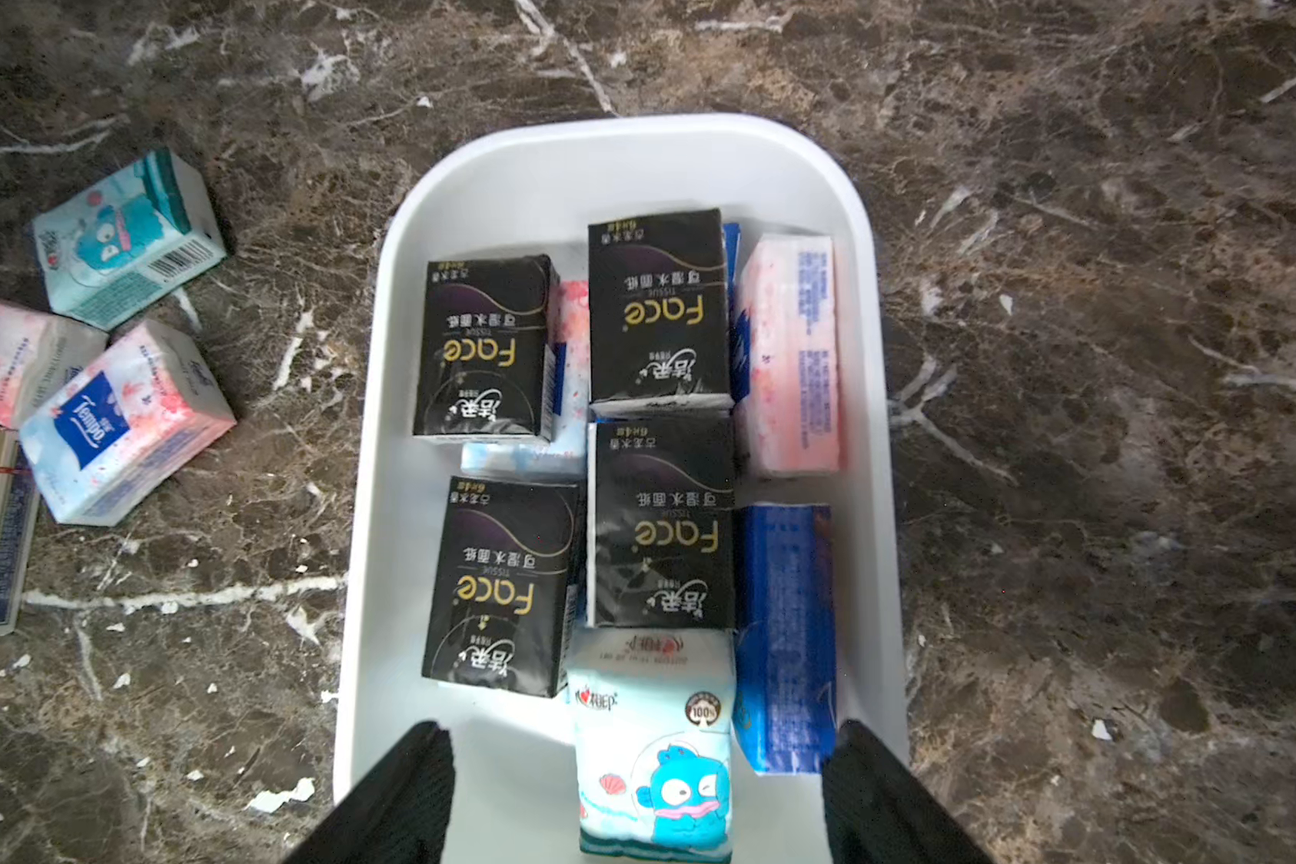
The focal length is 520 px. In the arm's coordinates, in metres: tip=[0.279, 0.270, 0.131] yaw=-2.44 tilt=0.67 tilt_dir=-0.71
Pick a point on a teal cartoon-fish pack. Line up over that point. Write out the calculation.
Teal cartoon-fish pack: pixel (655, 754)
Going straight down, the gripper lands at: (658, 669)
Offset right in the image ≈ -0.002 m
Offset up in the image ≈ -0.024 m
Image right, in the arm's axes = (cos(yaw), sin(yaw)) = (cos(-2.44), sin(-2.44)) = (-0.764, -0.645)
Image up, in the arm's axes = (-sin(yaw), cos(yaw)) = (0.645, -0.764)
Move = offset right × image right + offset up × image up = -0.002 × (-0.764, -0.645) + (-0.024) × (0.645, -0.764) = (-0.014, 0.020) m
New position = tip + move = (0.279, 0.270) + (-0.014, 0.020) = (0.265, 0.290) m
Distance to move = √((-0.014)² + 0.020²) = 0.024 m
Lined up before the move (within 0.02 m)? 0.024 ≥ 0.02, so no
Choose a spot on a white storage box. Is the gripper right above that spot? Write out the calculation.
White storage box: pixel (618, 144)
Going straight down, the gripper lands at: (658, 669)
Offset right in the image ≈ -0.014 m
Offset up in the image ≈ 0.162 m
Image right, in the arm's axes = (cos(yaw), sin(yaw)) = (cos(-2.44), sin(-2.44)) = (-0.764, -0.645)
Image up, in the arm's axes = (-sin(yaw), cos(yaw)) = (0.645, -0.764)
Move = offset right × image right + offset up × image up = -0.014 × (-0.764, -0.645) + 0.162 × (0.645, -0.764) = (0.115, -0.115) m
New position = tip + move = (0.279, 0.270) + (0.115, -0.115) = (0.394, 0.155) m
Distance to move = √(0.115² + (-0.115)²) = 0.163 m
Lined up (within 0.02 m)? 0.163 ≥ 0.02, so no
